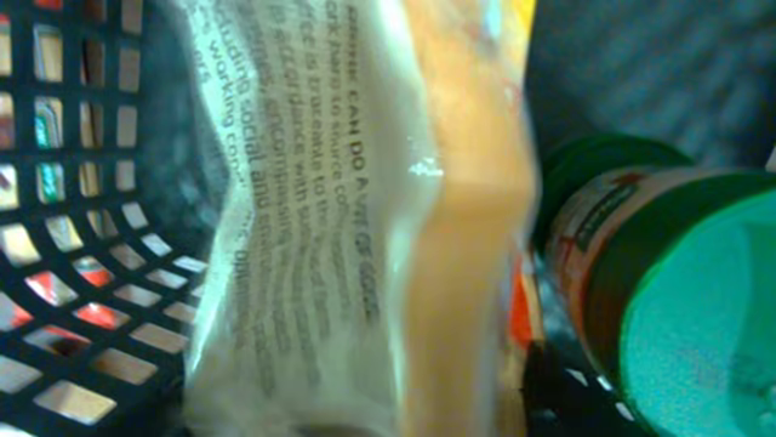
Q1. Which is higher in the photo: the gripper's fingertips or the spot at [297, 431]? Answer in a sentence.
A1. The gripper's fingertips are higher in the photo.

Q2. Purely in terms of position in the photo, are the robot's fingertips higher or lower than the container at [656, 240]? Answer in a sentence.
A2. The robot's fingertips are lower in the photo.

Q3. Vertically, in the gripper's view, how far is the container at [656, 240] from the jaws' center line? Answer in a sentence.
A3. The vertical component of the container at [656, 240]'s offset from the gripper axis, in the wrist image, is 0.033 m up.

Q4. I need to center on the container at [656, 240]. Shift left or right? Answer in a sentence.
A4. To line up with the container at [656, 240], the gripper must shift right.

